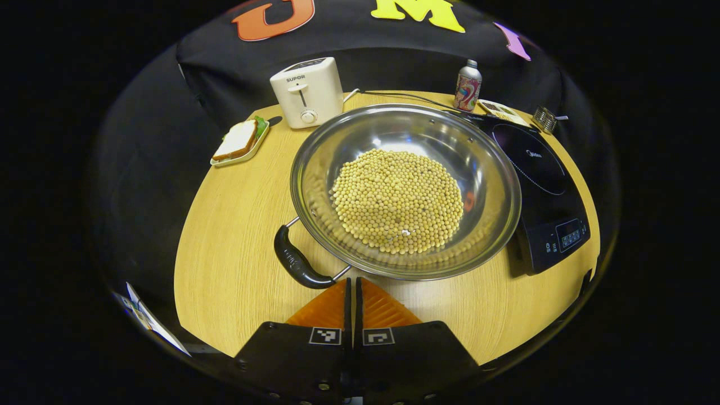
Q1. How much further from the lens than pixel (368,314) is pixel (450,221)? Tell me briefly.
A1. 11.0cm more distance.

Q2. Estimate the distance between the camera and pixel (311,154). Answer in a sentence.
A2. It's about 20.8cm away.

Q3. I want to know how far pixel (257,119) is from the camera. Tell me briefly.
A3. Close to 34.8cm.

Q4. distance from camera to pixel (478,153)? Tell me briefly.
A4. About 20.1cm from the camera.

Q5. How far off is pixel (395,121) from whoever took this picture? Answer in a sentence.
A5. It's roughly 24.5cm from the lens.

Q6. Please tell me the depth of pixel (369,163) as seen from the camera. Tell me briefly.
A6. Estimated at 25.7cm.

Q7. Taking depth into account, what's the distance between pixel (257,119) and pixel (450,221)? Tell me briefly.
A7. Best guess: 47.5cm.

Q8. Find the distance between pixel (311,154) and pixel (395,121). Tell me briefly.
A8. approx 14.1cm

